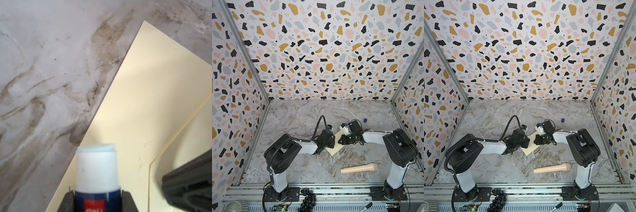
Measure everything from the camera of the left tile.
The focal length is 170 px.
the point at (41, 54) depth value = 0.124 meters
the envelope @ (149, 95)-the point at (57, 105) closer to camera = The point at (57, 105)
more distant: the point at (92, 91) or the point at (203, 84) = The point at (203, 84)
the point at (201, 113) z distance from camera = 0.147 meters
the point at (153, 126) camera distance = 0.131 meters
